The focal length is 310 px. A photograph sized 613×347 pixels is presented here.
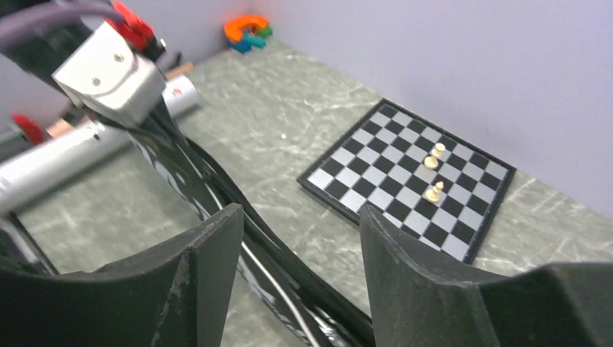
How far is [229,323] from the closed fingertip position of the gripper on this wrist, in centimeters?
36.1

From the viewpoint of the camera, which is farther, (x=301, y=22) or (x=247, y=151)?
(x=301, y=22)

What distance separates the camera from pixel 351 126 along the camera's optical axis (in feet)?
2.179

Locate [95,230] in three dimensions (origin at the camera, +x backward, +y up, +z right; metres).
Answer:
(-0.502, -0.094, -0.350)

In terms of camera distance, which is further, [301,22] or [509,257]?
[301,22]

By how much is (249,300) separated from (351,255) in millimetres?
172

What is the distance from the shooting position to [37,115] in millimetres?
608

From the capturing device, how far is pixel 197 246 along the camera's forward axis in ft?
0.301

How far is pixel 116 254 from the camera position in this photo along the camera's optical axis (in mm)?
481

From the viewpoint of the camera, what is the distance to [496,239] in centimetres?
54.8

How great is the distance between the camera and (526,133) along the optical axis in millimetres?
603

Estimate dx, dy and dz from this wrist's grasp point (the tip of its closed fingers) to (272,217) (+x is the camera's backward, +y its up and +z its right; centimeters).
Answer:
(-39.2, -5.9, -6.3)

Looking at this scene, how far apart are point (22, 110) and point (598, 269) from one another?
0.809 meters

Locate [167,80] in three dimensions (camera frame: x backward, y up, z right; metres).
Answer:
(-0.745, 0.218, -0.346)

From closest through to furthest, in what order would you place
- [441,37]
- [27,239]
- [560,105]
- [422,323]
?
[422,323] → [27,239] → [560,105] → [441,37]

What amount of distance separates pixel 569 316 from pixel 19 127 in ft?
2.624

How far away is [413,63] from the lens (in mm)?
672

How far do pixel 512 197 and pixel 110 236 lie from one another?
725mm

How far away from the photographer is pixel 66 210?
1.704 feet

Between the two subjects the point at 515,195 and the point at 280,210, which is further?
the point at 515,195

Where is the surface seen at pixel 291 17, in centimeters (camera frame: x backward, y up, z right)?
(-82.1, 40.6, -5.4)

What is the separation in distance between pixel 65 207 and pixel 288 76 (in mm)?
534

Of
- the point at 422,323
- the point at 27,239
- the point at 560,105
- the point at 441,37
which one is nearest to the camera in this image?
the point at 422,323

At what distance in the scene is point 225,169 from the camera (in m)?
0.597

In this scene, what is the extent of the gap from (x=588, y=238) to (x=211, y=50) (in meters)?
0.948

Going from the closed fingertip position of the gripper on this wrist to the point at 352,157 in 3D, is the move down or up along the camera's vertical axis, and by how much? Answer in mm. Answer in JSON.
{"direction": "up", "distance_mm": 46}

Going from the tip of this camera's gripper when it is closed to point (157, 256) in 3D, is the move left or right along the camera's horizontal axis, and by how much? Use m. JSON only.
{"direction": "left", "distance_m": 0.036}
